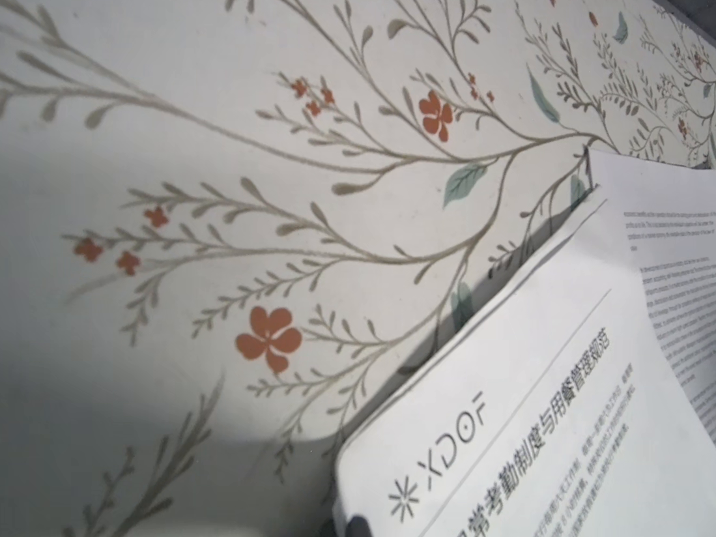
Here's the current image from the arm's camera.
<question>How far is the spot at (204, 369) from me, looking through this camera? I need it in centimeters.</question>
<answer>around 8.6 centimeters</answer>
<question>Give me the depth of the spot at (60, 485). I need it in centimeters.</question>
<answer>around 6.8 centimeters</answer>
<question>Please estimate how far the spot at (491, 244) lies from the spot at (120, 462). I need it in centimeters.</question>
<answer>around 12.4 centimeters</answer>
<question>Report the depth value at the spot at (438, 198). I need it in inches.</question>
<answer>around 5.5 inches</answer>
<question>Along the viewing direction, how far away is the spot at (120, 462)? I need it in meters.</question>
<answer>around 0.074 meters</answer>
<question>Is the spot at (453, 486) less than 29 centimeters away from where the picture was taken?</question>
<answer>yes</answer>
